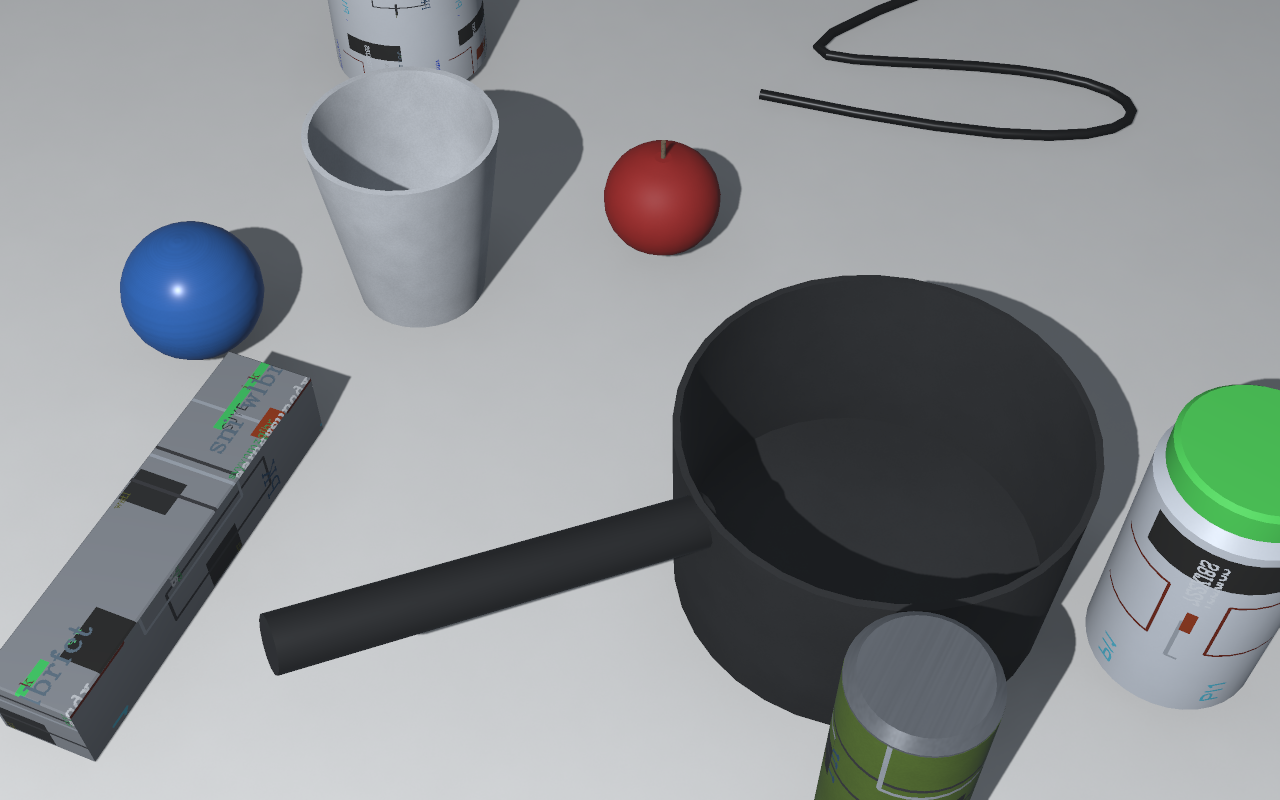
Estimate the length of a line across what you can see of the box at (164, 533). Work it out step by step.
Actual size ≈ 18.8 cm
Opposite edges: (28, 734), (278, 368)
Size in the image = √((278 - 28)² + (734 - 368)²) = 443 px
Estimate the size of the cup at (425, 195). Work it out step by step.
Actual size ≈ 12.4 cm
Opposite edges: (375, 70), (470, 308)
Size in the image = √((470 - 375)² + (308 - 70)²) = 256 px
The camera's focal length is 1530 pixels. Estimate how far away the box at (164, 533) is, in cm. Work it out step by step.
Distance = focal length × actual size / size in the image = 1530 × 18.8 / 443 = 64.9 cm
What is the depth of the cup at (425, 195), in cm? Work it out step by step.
Distance = focal length × actual size / size in the image = 1530 × 12.4 / 256 = 74.1 cm
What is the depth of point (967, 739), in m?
0.480
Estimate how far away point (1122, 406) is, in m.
0.739
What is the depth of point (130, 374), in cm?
74.8
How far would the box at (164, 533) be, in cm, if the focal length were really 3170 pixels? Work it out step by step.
Distance = focal length × actual size / size in the image = 3170 × 18.8 / 443 = 134.5 cm
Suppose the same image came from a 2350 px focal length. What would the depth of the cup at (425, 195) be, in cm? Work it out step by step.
Distance = focal length × actual size / size in the image = 2350 × 12.4 / 256 = 113.8 cm
